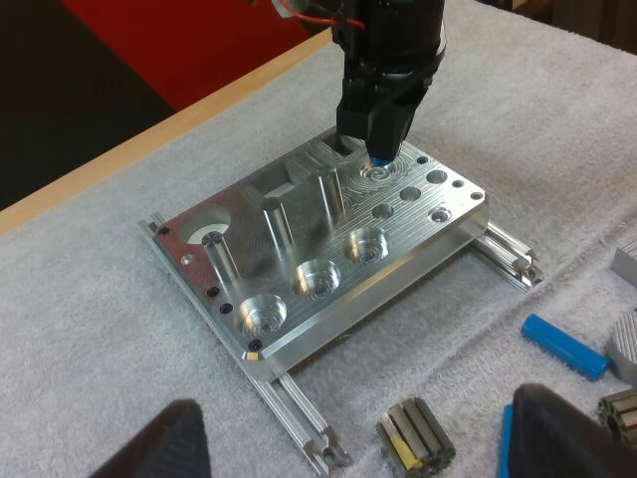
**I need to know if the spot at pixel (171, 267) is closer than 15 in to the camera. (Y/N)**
N

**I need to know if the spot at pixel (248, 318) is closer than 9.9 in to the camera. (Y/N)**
N

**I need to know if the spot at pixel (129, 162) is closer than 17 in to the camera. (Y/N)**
N

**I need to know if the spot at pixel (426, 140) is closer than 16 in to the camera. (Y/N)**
N

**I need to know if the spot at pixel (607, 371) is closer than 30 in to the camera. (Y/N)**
Y

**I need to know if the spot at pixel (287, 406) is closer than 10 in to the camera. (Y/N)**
N

